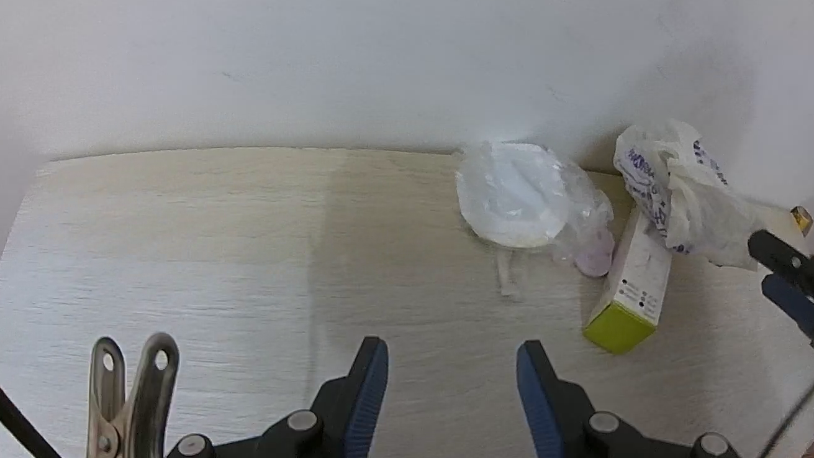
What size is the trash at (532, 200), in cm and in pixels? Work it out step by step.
Real span: about 13.6 cm
Endpoints: (456, 175), (608, 225)
Span in the image = sqrt((608 - 456)^2 + (225 - 175)^2) = 160 px
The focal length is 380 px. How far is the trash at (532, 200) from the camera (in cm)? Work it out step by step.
Distance from the camera = focal length * real span / span in the image = 380 * 13.6 / 160 = 32.3 cm
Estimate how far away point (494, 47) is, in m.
0.240
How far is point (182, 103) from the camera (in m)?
0.219
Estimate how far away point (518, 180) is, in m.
0.307
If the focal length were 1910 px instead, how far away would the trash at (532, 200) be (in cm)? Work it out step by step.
Distance from the camera = focal length * real span / span in the image = 1910 * 13.6 / 160 = 162.3 cm
